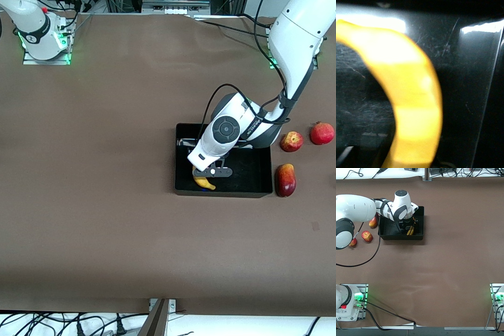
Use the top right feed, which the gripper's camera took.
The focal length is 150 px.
Is moving up or moving down in the wrist cam view what aims the gripper at the banana @ [408, 105]? Answer: up
How far left or right of the fingertips is the banana @ [408, 105], in m? Answer: right 0.016
